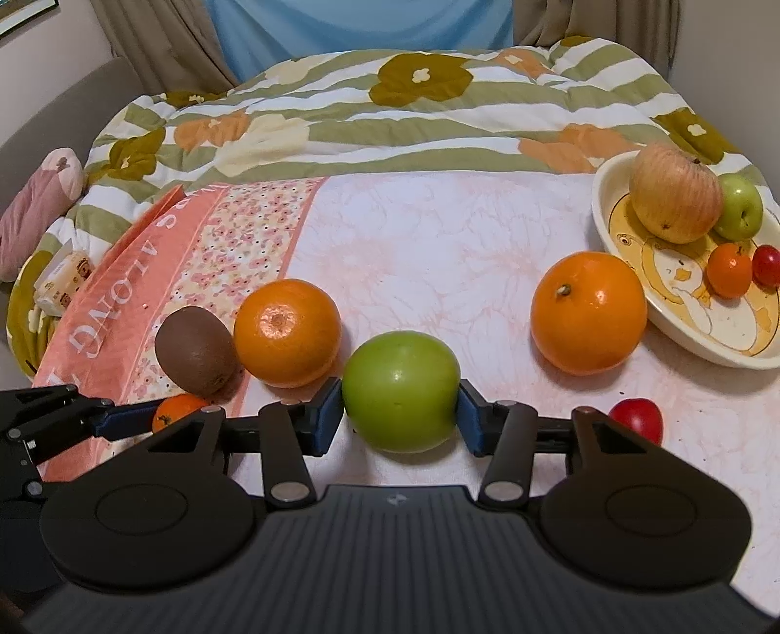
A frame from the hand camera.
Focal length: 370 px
<question>If I tell someone standing where the camera is to look left of the green apple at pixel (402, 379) to find the small red fruit at pixel (640, 414), is that correct advice?</question>
<answer>no</answer>
<question>Passing an item from the spot of the green apple to the spot of the small red fruit at pixel (640, 414), which image direction does it move: right or left?</question>
<answer>right</answer>
